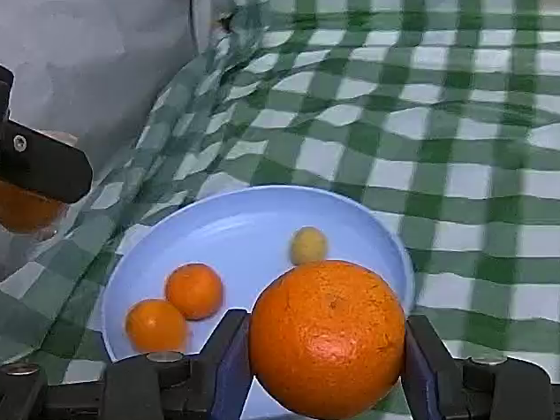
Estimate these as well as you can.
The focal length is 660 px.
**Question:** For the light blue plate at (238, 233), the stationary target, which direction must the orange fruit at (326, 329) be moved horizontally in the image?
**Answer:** left

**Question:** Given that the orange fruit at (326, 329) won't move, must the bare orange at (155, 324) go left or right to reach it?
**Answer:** right

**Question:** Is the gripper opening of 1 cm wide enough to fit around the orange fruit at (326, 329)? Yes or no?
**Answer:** No

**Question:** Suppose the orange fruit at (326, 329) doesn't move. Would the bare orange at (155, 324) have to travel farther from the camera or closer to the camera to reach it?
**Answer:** closer

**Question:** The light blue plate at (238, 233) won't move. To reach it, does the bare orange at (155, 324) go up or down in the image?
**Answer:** up

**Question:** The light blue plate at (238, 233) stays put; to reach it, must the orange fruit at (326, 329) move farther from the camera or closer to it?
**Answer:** farther

